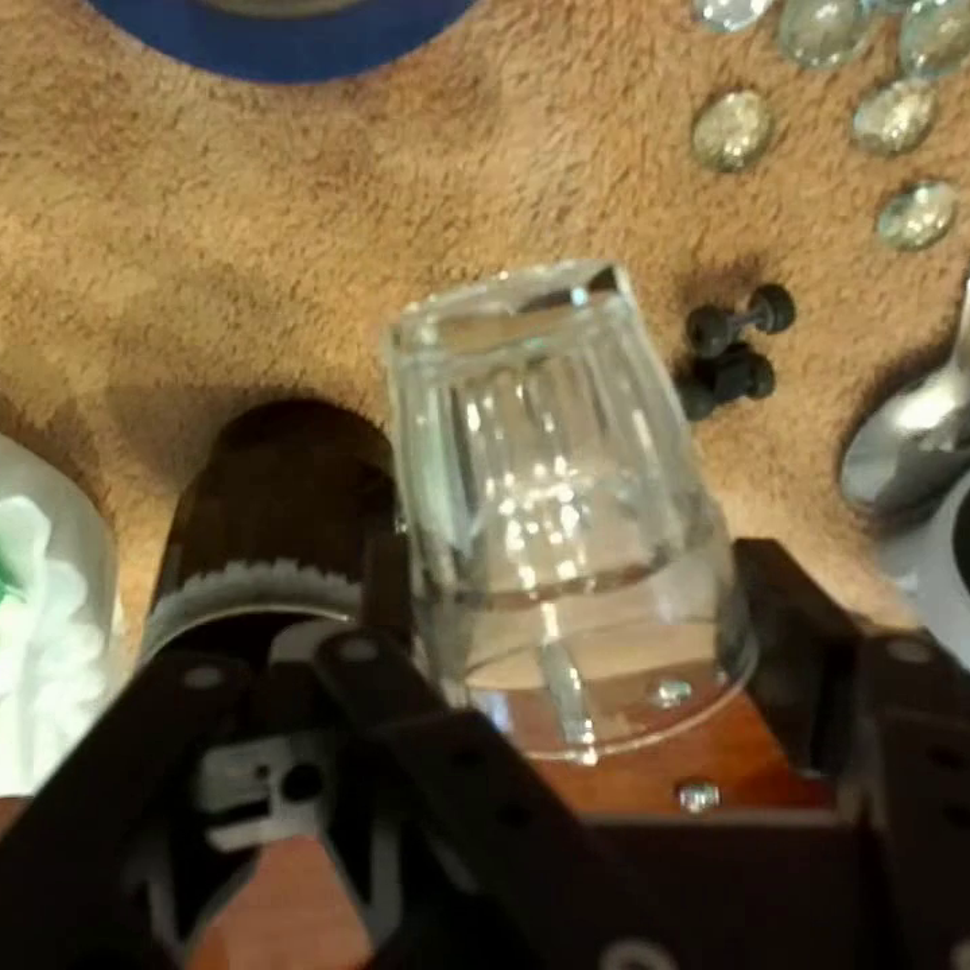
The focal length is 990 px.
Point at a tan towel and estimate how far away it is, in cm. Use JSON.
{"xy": [208, 220], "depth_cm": 24.7}
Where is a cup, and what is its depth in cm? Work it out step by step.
Position in the image: (573, 588)
Opposite edges: (476, 285), (624, 749)
Size in pixels = sqrt((624 - 476)^2 + (749 - 285)^2) = 487 px
True size ≈ 7.2 cm
Depth = focal length * true size / size in pixels = 990 * 7.2 / 487 = 14.6 cm
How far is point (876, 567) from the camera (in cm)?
32.2
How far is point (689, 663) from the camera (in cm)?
14.3
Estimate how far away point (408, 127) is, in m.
0.229
